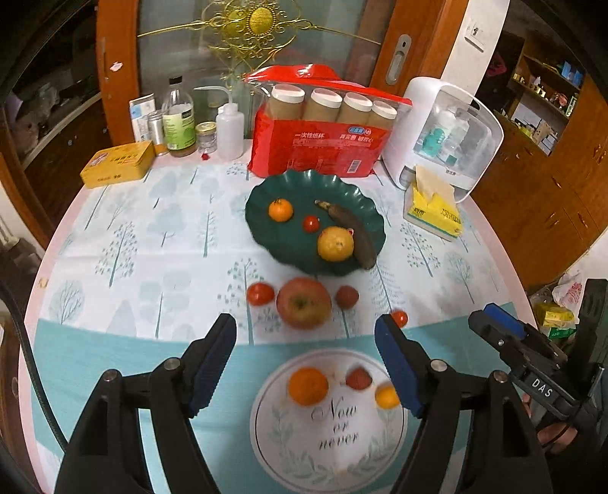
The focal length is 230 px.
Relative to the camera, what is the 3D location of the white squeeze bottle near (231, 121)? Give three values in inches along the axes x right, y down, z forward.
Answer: (-5.9, -11.2, 16.2)
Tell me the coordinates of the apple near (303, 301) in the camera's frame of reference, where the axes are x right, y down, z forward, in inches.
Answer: (0.0, 2.0, 10.5)
